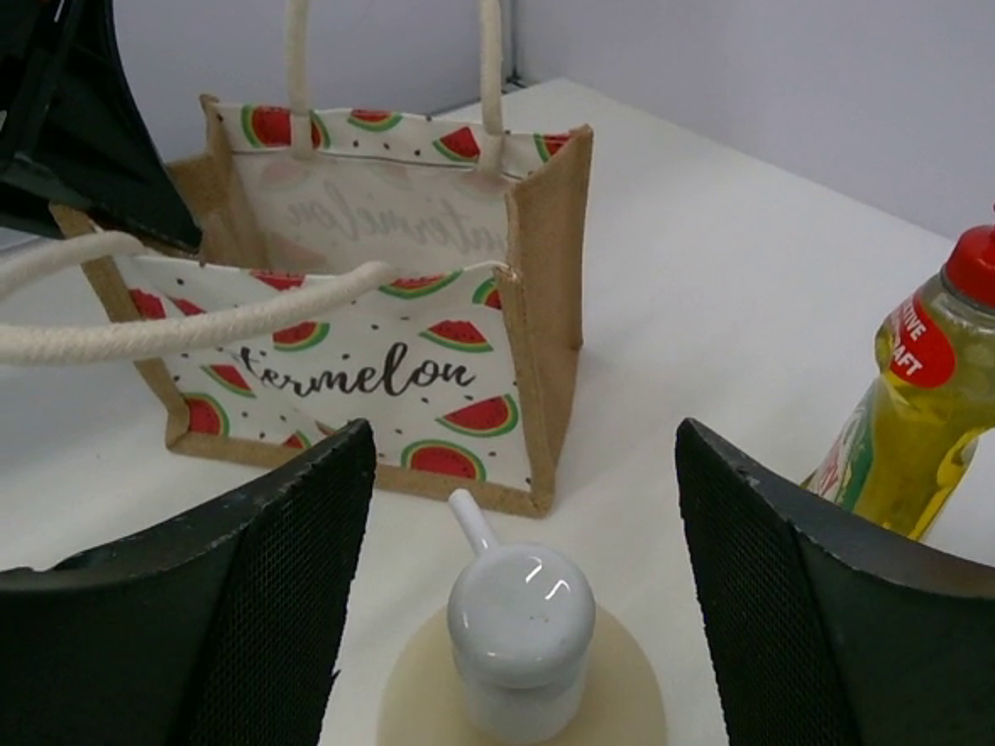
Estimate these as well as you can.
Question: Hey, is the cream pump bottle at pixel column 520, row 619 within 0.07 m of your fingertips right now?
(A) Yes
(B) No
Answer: (A)

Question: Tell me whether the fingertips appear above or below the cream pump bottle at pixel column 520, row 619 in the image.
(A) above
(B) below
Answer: (A)

